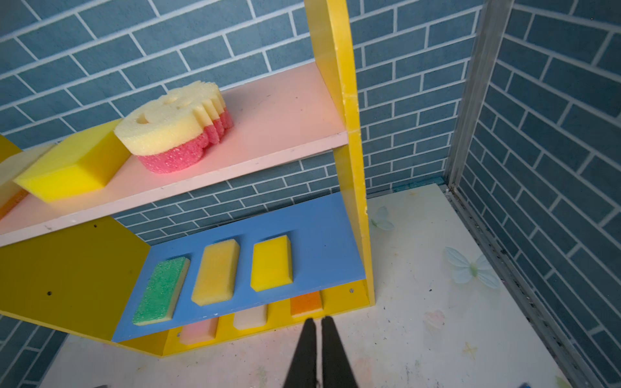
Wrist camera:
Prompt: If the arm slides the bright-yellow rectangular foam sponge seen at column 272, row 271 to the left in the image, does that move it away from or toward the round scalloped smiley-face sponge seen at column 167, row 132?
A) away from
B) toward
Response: B

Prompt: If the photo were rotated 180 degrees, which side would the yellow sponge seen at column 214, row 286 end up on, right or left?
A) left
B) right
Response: B

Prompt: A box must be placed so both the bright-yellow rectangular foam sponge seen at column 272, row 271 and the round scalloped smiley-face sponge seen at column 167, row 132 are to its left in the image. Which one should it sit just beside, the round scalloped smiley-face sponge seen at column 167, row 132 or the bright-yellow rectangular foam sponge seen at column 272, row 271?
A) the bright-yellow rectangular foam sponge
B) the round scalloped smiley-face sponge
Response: A

